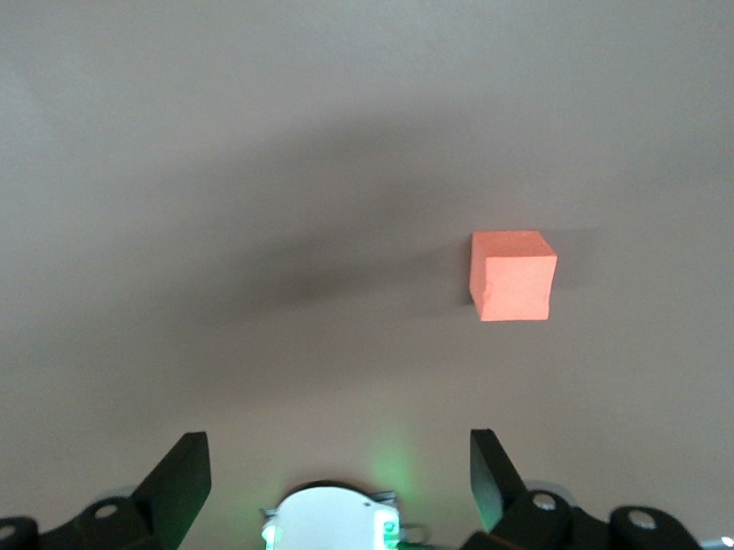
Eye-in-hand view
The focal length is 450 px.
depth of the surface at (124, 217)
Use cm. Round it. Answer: 42
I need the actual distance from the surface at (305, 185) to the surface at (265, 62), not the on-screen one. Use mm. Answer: 103
